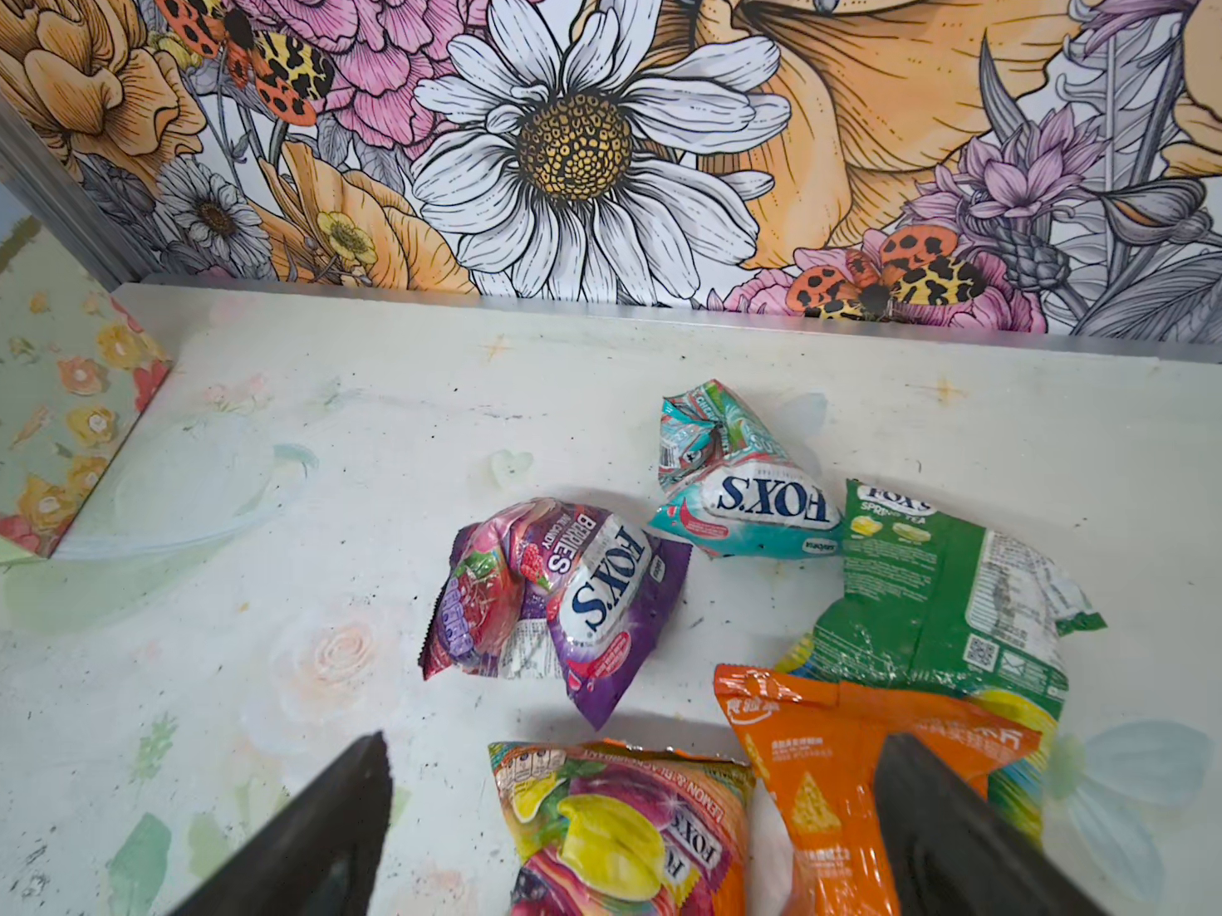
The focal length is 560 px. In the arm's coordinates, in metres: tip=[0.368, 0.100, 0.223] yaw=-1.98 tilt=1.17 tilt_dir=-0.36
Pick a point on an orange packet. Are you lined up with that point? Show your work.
Orange packet: pixel (812, 731)
Going straight down, the gripper lands at: (680, 875)
Offset right in the picture ≈ 0.057 m
Offset up in the picture ≈ 0.041 m
Picture right, in the arm's axes = (cos(yaw), sin(yaw)) = (cos(-1.98), sin(-1.98)) = (-0.398, -0.917)
Picture up, in the arm's axes = (-sin(yaw), cos(yaw)) = (0.917, -0.398)
Move = offset right * picture right + offset up * picture up = 0.057 * (-0.398, -0.917) + 0.041 * (0.917, -0.398) = (0.015, -0.069) m
Target = tip + move = (0.368, 0.100) + (0.015, -0.069) = (0.383, 0.031) m
Distance to move = sqrt(0.015^2 + (-0.069)^2) = 0.071 m
Lined up (within 0.02 m)? 0.071 >= 0.02, so no
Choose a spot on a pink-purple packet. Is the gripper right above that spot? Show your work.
Pink-purple packet: pixel (557, 599)
Going straight down, the gripper lands at: (680, 875)
Offset right in the picture ≈ -0.055 m
Offset up in the picture ≈ 0.108 m
Picture right, in the arm's axes = (cos(yaw), sin(yaw)) = (cos(-1.98), sin(-1.98)) = (-0.398, -0.917)
Picture up, in the arm's axes = (-sin(yaw), cos(yaw)) = (0.917, -0.398)
Move = offset right * picture right + offset up * picture up = -0.055 * (-0.398, -0.917) + 0.108 * (0.917, -0.398) = (0.121, 0.007) m
Target = tip + move = (0.368, 0.100) + (0.121, 0.007) = (0.489, 0.107) m
Distance to move = sqrt(0.121^2 + 0.007^2) = 0.121 m
Lined up (within 0.02 m)? 0.121 >= 0.02, so no
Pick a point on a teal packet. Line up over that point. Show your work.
Teal packet: pixel (745, 506)
Going straight down, the gripper lands at: (680, 875)
Offset right in the picture ≈ 0.046 m
Offset up in the picture ≈ 0.151 m
Picture right, in the arm's axes = (cos(yaw), sin(yaw)) = (cos(-1.98), sin(-1.98)) = (-0.398, -0.917)
Picture up, in the arm's axes = (-sin(yaw), cos(yaw)) = (0.917, -0.398)
Move = offset right * picture right + offset up * picture up = 0.046 * (-0.398, -0.917) + 0.151 * (0.917, -0.398) = (0.120, -0.102) m
Target = tip + move = (0.368, 0.100) + (0.120, -0.102) = (0.488, -0.002) m
Distance to move = sqrt(0.120^2 + (-0.102)^2) = 0.157 m
Lined up already (within 0.02 m)? 0.157 >= 0.02, so no
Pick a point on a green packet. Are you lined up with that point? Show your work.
Green packet: pixel (956, 609)
Going straight down, the gripper lands at: (680, 875)
Offset right in the picture ≈ 0.135 m
Offset up in the picture ≈ 0.089 m
Picture right, in the arm's axes = (cos(yaw), sin(yaw)) = (cos(-1.98), sin(-1.98)) = (-0.398, -0.917)
Picture up, in the arm's axes = (-sin(yaw), cos(yaw)) = (0.917, -0.398)
Move = offset right * picture right + offset up * picture up = 0.135 * (-0.398, -0.917) + 0.089 * (0.917, -0.398) = (0.028, -0.159) m
Target = tip + move = (0.368, 0.100) + (0.028, -0.159) = (0.396, -0.059) m
Distance to move = sqrt(0.028^2 + (-0.159)^2) = 0.161 m
Lined up (within 0.02 m)? 0.161 >= 0.02, so no
